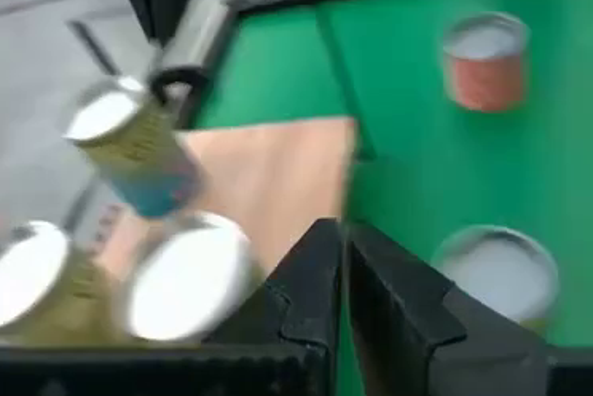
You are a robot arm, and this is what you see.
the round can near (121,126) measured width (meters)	0.064
